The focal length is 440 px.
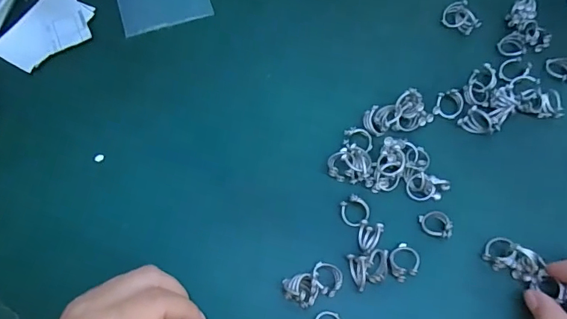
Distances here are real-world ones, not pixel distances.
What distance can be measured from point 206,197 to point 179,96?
0.294ft

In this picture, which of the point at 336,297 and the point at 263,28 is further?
the point at 263,28

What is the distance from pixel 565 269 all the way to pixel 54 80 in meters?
0.414

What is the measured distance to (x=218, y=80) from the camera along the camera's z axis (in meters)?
0.367

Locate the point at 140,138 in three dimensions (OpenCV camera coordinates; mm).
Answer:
(-115, -17, 355)

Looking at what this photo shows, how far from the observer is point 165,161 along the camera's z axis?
13.77 inches

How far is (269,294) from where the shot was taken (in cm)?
31.3

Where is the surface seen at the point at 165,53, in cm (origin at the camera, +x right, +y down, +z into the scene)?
(-10.1, -9.1, 38.1)

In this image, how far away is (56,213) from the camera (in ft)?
1.104

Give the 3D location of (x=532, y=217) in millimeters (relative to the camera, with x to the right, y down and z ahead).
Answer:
(189, 44, 335)

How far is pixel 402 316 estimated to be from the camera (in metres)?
0.312

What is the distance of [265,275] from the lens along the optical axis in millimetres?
318

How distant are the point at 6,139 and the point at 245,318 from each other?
0.239 meters

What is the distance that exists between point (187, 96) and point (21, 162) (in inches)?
5.49

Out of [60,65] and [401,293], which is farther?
[60,65]

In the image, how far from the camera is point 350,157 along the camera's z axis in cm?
34.0

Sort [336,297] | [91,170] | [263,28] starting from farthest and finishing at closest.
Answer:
[263,28]
[91,170]
[336,297]

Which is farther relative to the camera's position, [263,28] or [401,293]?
[263,28]

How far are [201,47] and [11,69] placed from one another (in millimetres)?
158

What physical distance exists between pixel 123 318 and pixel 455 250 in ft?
0.760

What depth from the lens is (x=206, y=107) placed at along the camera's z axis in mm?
362

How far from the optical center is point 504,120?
357 millimetres

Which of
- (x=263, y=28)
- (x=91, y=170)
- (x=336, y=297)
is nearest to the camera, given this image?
(x=336, y=297)
